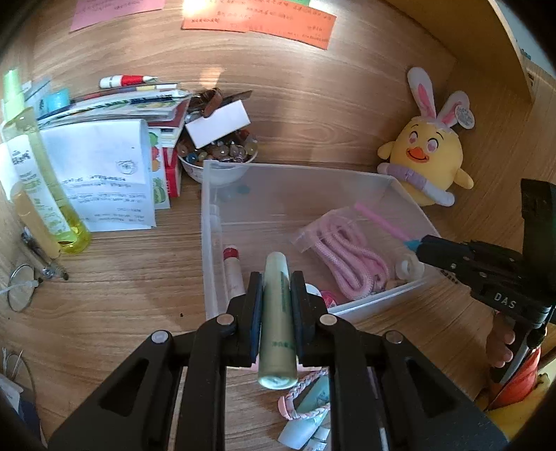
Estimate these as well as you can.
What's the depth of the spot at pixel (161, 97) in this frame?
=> approx. 15.7 cm
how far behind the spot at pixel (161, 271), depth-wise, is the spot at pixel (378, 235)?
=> approx. 10.2 cm
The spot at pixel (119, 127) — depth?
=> approx. 11.7 cm
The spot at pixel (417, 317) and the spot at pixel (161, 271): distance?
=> approx. 29.8 cm
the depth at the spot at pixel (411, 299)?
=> approx. 22.5 cm
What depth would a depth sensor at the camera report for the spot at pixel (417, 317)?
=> approx. 20.8 cm
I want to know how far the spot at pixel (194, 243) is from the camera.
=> approx. 22.1 cm
